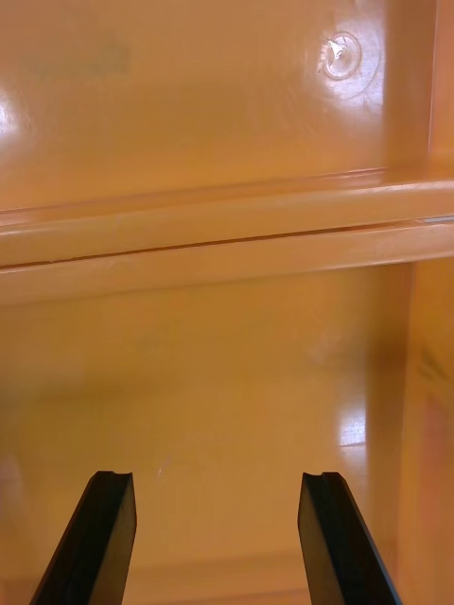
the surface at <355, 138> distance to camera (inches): 7.6
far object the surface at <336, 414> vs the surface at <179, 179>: surface at <336, 414>
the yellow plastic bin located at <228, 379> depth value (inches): 9.2
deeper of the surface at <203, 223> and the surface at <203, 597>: surface at <203, 597>
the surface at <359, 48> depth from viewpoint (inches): 7.1
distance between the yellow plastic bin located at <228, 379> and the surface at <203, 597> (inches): 7.5
